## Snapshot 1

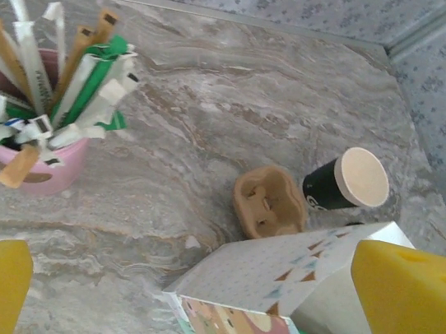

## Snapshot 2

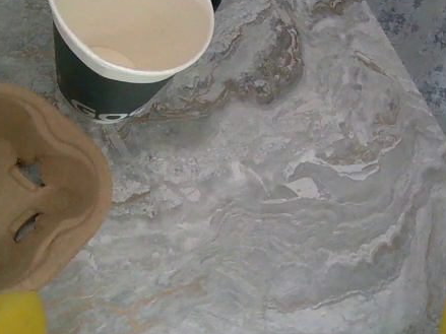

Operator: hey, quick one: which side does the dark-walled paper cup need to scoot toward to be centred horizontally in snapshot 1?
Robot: left
